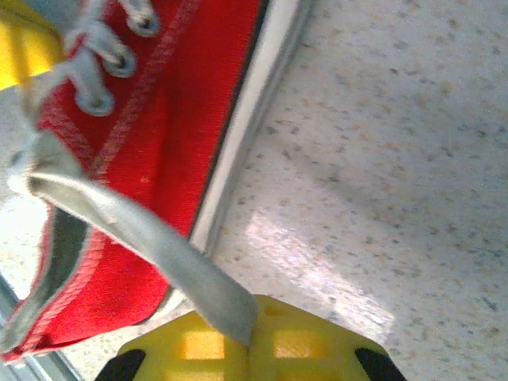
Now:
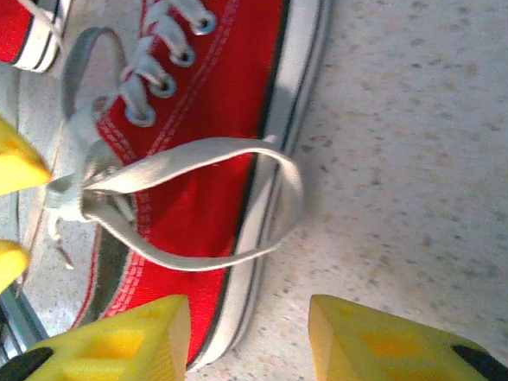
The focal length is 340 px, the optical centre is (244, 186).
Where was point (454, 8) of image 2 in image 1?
[445, 18]
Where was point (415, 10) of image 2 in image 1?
[407, 8]
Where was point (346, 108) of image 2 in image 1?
[317, 98]
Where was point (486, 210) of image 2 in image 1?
[424, 224]
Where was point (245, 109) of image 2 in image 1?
[214, 96]
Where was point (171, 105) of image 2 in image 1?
[131, 86]
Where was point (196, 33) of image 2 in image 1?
out of view
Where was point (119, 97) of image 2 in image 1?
[68, 79]
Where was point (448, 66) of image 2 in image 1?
[425, 80]
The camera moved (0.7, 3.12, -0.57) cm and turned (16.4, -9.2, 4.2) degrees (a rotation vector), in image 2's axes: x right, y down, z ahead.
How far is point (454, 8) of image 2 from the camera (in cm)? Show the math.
Same point in image 1: (445, 18)
Lens distortion: small
Corrected for the turn = (445, 18) rotated by (-16.4, 9.2, -4.2) degrees = (490, 100)
Parallax in y = 100 - 8 = 92 px
Pixels from centre = 100 - 186 = -86 px
Depth = (focal length * move down - pixels from centre * move ahead) / parallax = (340 * 3.12 - (-86) * (-0.57)) / 92 = (1060.8 - 49.02) / 92 = 1011.78 / 92 = 11.0 cm
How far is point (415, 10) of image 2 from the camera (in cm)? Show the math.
Same point in image 1: (407, 8)
Lens distortion: small
Corrected for the turn = (407, 8) rotated by (-16.4, 9.2, -4.2) degrees = (448, 96)
Parallax in y = 96 - 10 = 86 px
Pixels from centre = 96 - 186 = -90 px
Depth = (focal length * move down - pixels from centre * move ahead) / parallax = (340 * 3.12 - (-90) * (-0.57)) / 86 = (1060.8 - 51.3) / 86 = 1009.5 / 86 = 11.7 cm
